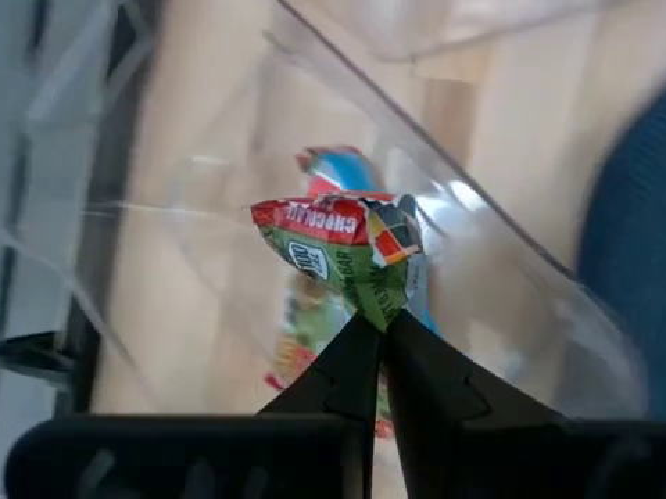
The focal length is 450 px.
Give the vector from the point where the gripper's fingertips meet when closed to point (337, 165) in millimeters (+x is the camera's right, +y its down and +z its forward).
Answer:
(-10, -62, 114)

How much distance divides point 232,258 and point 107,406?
154 mm

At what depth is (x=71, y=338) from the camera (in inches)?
12.40

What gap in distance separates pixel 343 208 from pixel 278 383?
19.9 cm

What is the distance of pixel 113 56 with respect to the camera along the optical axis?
299 millimetres

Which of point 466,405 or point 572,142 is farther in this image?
point 572,142

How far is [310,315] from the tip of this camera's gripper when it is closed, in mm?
135

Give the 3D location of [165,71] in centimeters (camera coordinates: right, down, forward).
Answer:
(-11.2, -12.0, 30.4)

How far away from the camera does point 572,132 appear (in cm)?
21.5

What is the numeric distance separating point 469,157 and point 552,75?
55 mm

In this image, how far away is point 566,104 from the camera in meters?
0.21

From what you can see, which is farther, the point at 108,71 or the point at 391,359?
the point at 108,71

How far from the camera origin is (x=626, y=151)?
20.1 cm

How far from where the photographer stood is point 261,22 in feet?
0.91

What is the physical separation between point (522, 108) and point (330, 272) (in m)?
0.17

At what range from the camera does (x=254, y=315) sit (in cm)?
28.0

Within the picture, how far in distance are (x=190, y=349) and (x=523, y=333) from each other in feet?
0.68

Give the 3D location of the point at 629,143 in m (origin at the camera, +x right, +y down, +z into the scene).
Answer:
(0.136, -0.049, 0.201)

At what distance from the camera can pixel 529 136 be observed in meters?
0.22

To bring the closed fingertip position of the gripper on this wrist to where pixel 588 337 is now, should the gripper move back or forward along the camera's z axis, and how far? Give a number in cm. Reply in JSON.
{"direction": "forward", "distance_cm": 8.9}

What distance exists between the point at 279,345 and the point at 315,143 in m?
0.12

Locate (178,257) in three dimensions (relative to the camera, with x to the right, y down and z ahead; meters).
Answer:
(-0.103, 0.005, 0.302)

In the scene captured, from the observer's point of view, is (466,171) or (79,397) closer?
(466,171)

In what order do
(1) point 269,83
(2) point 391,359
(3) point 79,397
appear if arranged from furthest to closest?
(3) point 79,397 → (1) point 269,83 → (2) point 391,359

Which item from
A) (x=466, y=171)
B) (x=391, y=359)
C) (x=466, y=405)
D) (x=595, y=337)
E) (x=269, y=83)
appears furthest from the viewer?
(x=269, y=83)

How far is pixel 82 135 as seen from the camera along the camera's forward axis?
304 millimetres

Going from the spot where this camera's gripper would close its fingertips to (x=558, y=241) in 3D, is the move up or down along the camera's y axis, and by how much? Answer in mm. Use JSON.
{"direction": "up", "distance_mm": 24}
